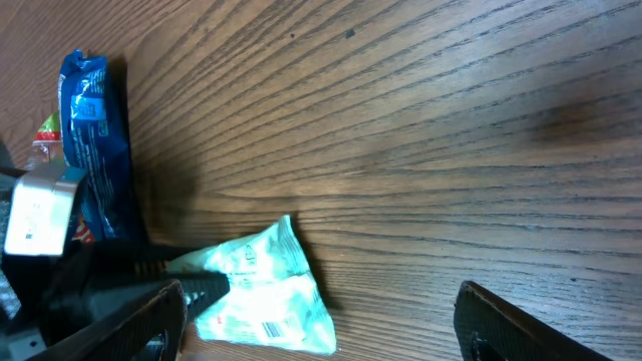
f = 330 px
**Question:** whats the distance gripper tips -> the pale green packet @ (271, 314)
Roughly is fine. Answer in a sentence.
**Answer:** It measures 5 inches.

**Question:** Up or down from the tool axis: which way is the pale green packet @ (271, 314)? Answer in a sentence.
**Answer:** It's down.

